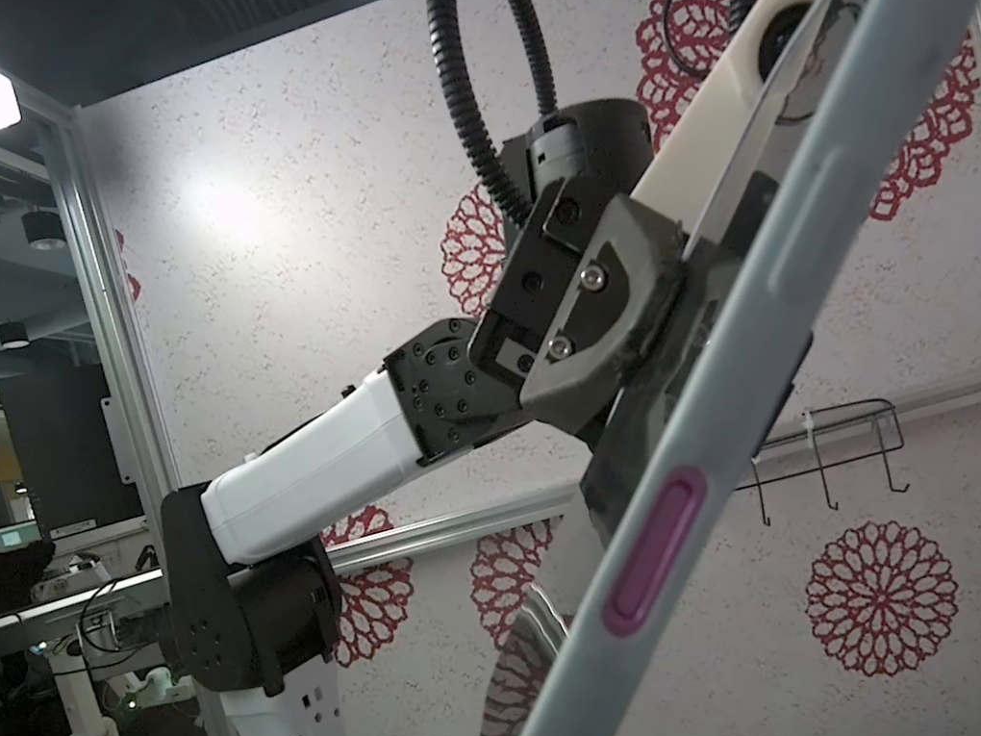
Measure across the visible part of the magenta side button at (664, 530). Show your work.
True size ≈ 2.1 cm
Edges: (614, 635), (695, 469)
Apparent size = √((695 - 614)² + (635 - 469)²) = 185 px
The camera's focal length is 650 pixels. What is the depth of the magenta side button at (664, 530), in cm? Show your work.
Distance = focal length · true size / apparent size = 650 · 2.1 / 185 = 7.4 cm
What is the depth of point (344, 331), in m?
0.762
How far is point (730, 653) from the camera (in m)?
0.760
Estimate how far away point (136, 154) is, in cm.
76.5
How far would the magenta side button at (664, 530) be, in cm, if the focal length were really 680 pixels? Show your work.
Distance = focal length · true size / apparent size = 680 · 2.1 / 185 = 7.7 cm
